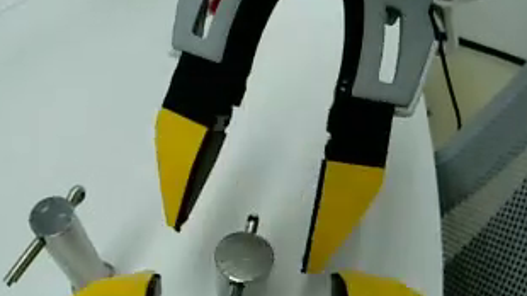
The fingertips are 5.4 centimetres off the table.
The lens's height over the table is 17.3 centimetres.
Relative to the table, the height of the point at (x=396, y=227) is 0.0 centimetres.
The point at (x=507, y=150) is 3.8 centimetres above the table.
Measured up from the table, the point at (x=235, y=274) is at 6.5 centimetres.
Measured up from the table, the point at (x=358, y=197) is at 7.6 centimetres.
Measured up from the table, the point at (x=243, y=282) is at 6.4 centimetres.
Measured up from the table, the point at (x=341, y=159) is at 8.6 centimetres.
